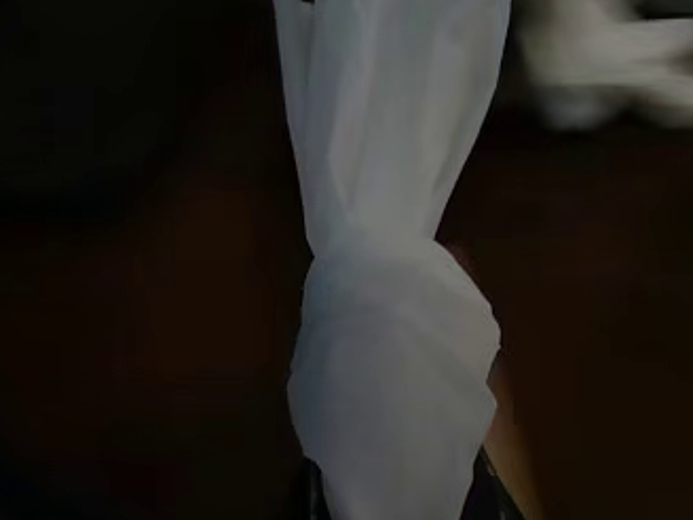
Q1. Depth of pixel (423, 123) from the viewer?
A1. 10.9 centimetres.

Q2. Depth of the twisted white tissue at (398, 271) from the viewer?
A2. 8.7 centimetres.

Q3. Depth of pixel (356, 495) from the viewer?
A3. 7.4 centimetres.

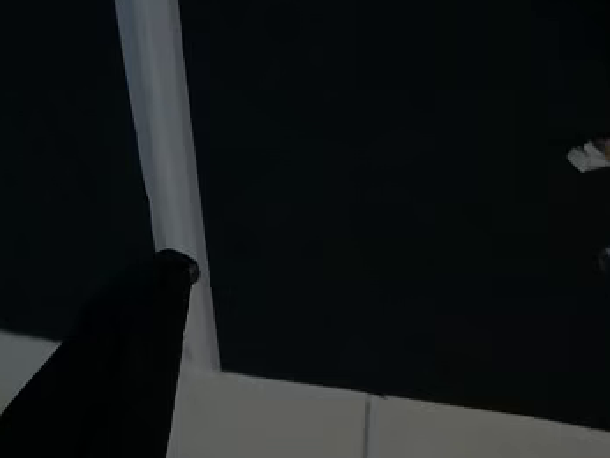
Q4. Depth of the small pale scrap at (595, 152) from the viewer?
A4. 49.3 centimetres.

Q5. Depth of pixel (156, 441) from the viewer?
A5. 8.8 centimetres.

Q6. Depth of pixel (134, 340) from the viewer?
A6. 8.3 centimetres.

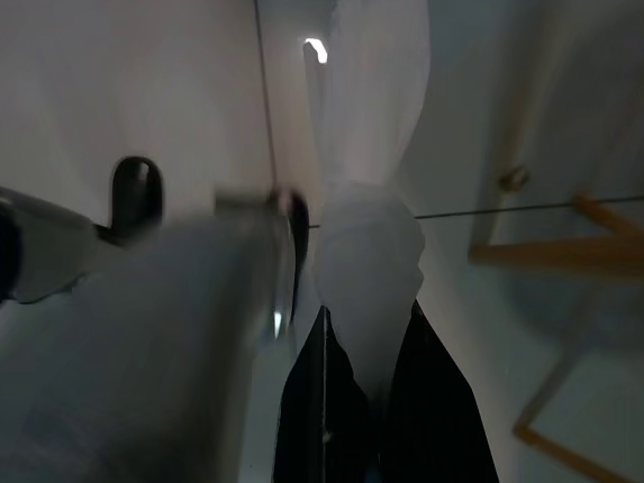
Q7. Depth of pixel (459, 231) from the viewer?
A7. 65.5 centimetres.

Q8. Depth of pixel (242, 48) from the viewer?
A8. 62.5 centimetres.

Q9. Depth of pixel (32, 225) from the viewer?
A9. 37.6 centimetres.

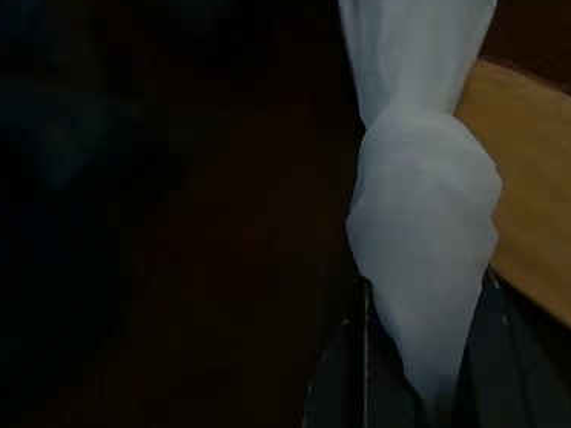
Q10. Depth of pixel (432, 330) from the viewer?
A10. 7.8 centimetres.

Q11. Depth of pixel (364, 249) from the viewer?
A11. 8.5 centimetres.

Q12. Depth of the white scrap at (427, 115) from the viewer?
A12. 9.8 centimetres.

